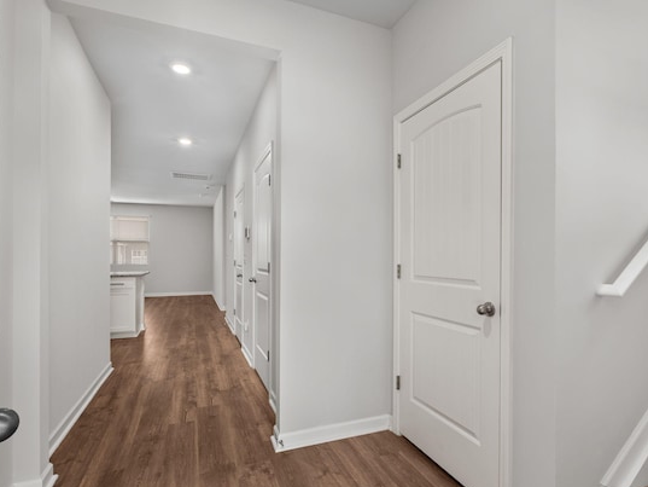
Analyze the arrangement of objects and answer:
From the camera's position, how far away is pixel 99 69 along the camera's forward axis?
301cm

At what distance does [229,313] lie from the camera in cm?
605

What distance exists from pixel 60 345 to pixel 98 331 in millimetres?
989

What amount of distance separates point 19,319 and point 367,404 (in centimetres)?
199

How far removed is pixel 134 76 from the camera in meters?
3.11

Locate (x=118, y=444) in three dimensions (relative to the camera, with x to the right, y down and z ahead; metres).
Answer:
(-1.27, 1.24, 2.20)

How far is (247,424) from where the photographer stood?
245cm

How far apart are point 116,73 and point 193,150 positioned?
2161 mm

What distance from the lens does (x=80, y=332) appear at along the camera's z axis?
2.66 m

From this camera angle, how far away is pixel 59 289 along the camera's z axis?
2256 millimetres

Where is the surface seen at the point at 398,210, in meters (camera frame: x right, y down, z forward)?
(0.50, -0.21, 2.32)

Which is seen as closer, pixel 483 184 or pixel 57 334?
pixel 483 184

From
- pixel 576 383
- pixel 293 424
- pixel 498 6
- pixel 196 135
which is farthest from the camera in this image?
pixel 196 135

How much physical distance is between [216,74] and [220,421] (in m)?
2.76

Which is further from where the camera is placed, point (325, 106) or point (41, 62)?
point (325, 106)

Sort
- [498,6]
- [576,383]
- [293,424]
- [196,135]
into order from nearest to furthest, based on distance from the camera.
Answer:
1. [576,383]
2. [498,6]
3. [293,424]
4. [196,135]

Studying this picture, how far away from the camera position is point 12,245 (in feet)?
5.72

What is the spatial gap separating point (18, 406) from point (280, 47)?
7.78 ft

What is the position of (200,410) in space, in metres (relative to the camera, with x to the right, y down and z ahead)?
(-0.93, 1.26, 2.68)

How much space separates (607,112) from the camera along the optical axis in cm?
142

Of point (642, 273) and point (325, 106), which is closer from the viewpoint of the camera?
point (642, 273)

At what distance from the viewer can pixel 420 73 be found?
2138mm

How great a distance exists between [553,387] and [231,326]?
16.5ft
